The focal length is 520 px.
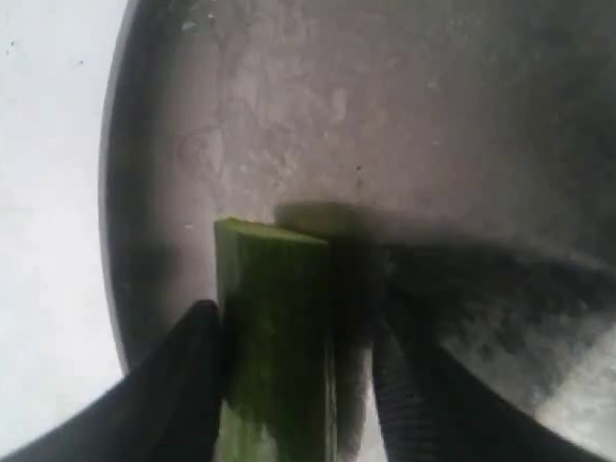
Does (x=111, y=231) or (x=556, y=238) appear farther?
(x=111, y=231)

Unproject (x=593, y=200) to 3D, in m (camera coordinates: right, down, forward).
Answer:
(0.052, -0.006, 0.098)

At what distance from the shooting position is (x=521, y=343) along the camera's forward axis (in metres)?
0.107

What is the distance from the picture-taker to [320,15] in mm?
116

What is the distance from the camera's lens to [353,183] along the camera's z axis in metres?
0.120

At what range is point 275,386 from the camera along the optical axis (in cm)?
10.5

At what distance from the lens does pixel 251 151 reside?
13.0 centimetres

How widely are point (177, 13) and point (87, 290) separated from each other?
0.100 m

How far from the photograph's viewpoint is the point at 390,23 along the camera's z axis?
110 mm

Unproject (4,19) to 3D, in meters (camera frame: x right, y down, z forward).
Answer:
(-0.108, -0.075, 0.181)

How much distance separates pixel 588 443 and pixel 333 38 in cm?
9.7

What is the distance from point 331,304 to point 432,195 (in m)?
0.032

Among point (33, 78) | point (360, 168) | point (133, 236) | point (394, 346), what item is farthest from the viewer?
point (33, 78)

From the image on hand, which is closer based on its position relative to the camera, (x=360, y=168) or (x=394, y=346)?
(x=394, y=346)

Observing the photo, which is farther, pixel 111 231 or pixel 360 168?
pixel 111 231

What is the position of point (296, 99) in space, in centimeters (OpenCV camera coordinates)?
(-0.3, -3.1, 12.3)

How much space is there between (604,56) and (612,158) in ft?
0.059

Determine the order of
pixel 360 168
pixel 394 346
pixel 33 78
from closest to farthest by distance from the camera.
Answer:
pixel 394 346 → pixel 360 168 → pixel 33 78

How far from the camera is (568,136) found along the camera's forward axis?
0.099 meters

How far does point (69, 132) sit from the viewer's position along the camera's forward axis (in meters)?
0.171

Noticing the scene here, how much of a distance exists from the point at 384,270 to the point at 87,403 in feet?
0.411

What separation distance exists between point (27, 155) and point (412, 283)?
0.477 feet

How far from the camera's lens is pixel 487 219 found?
10.8 centimetres
